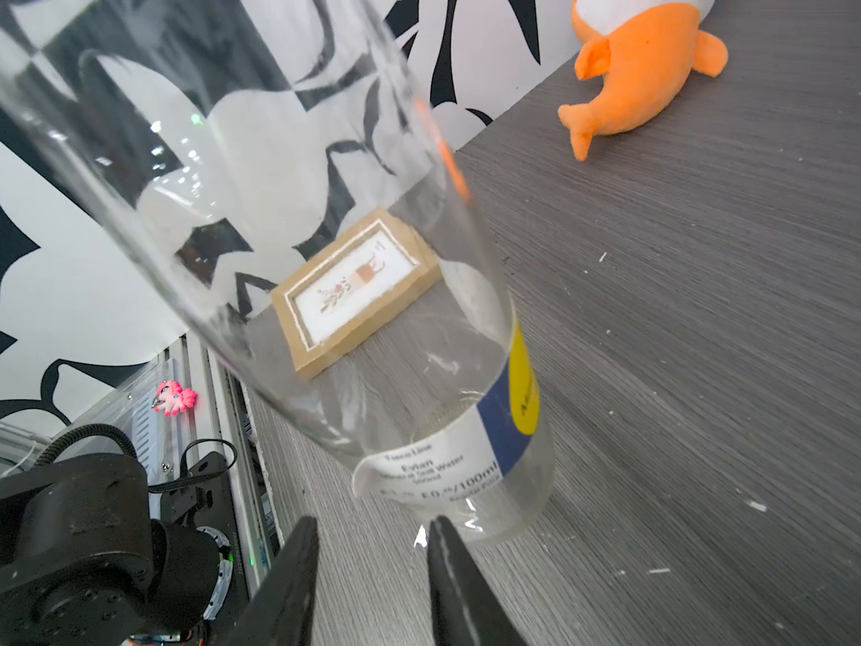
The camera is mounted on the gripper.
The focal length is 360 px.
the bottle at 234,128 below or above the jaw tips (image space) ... above
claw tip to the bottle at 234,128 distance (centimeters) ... 9.3
